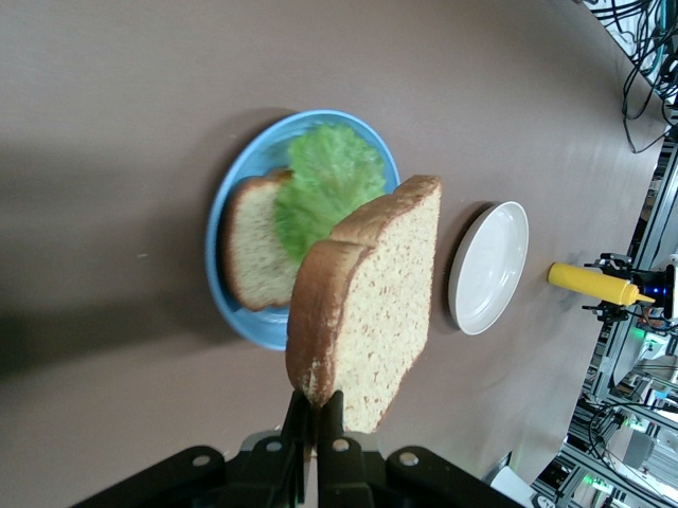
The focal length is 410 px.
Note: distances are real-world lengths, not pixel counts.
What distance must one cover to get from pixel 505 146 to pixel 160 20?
47.6 centimetres

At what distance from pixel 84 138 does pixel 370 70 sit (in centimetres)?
23.8

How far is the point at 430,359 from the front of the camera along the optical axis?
0.597 meters

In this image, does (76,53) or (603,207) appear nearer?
(76,53)

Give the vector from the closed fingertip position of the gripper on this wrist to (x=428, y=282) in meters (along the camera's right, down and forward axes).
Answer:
(0.053, -0.051, 0.039)

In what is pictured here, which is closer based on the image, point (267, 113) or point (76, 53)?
point (76, 53)

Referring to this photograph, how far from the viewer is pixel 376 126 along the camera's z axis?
38.8cm

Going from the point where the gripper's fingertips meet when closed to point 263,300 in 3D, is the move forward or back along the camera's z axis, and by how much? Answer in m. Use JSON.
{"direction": "forward", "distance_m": 0.159}

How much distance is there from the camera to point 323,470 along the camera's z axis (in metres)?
0.105

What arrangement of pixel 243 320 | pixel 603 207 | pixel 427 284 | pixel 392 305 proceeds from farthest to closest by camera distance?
pixel 603 207 → pixel 243 320 → pixel 427 284 → pixel 392 305

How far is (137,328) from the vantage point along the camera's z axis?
0.927 ft

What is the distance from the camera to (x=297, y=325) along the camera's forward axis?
0.138 meters

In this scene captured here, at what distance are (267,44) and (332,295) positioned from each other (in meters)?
0.234

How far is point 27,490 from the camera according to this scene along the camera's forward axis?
26.2cm

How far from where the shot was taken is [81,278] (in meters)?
0.249

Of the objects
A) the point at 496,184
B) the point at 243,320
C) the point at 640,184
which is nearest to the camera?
the point at 243,320

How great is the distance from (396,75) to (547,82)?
0.348 meters

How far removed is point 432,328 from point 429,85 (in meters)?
0.319

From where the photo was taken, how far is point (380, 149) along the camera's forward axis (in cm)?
36.1

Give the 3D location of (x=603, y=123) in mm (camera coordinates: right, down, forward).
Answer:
(534, -278, 834)

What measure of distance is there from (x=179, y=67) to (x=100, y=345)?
0.187 meters

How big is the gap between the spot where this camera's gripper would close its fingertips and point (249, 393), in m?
0.228

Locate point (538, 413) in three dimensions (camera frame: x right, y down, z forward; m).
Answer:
(0.552, 0.436, 1.147)

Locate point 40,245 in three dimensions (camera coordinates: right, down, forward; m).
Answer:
(-0.171, -0.008, 0.230)

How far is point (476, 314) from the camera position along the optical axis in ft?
2.074

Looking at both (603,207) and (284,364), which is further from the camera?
(603,207)

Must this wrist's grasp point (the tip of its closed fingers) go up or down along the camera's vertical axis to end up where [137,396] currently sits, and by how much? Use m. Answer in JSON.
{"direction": "down", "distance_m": 0.038}
